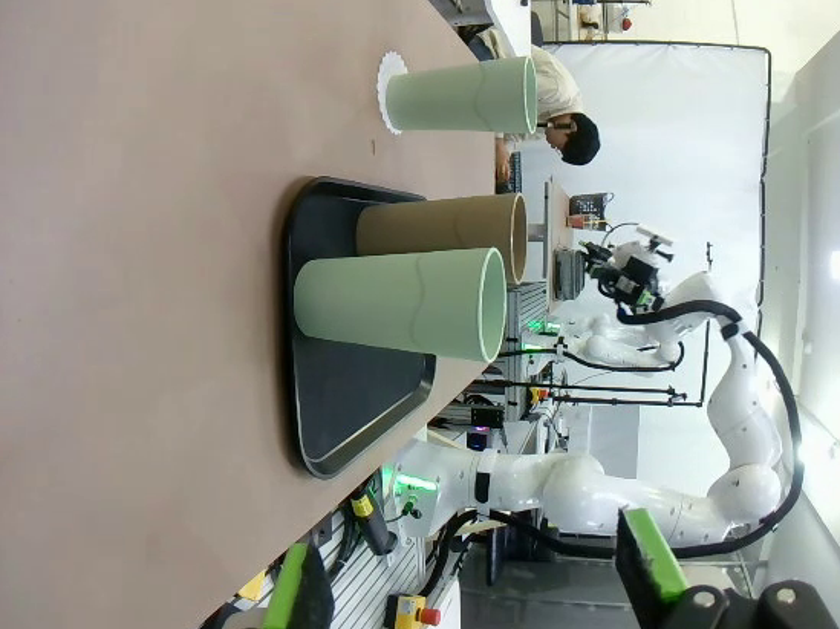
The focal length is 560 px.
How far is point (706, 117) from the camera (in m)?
3.06
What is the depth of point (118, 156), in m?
0.24
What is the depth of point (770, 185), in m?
3.48
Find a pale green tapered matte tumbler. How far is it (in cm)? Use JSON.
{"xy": [436, 303], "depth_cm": 37.0}
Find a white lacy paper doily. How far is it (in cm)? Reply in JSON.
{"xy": [392, 66], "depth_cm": 57.1}
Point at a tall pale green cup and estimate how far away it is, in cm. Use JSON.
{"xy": [481, 97], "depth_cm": 53.5}
